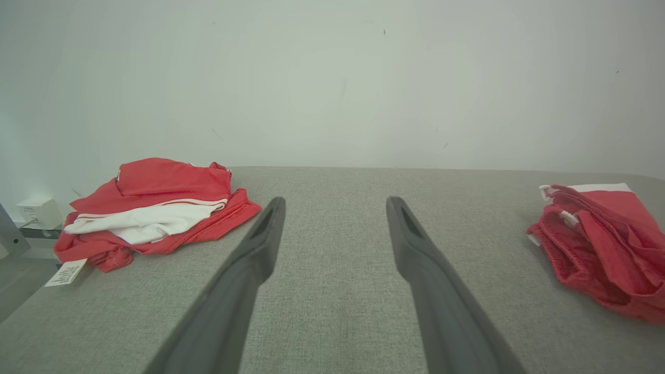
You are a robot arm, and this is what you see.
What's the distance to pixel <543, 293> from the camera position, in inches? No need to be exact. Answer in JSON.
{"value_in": 9}
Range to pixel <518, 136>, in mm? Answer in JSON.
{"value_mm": 623}
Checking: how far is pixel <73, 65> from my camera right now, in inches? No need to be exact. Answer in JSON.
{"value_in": 22}
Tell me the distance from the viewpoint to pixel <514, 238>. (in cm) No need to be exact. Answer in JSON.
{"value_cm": 29}
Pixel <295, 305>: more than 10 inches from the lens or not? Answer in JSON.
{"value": false}
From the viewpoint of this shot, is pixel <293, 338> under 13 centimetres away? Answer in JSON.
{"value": false}
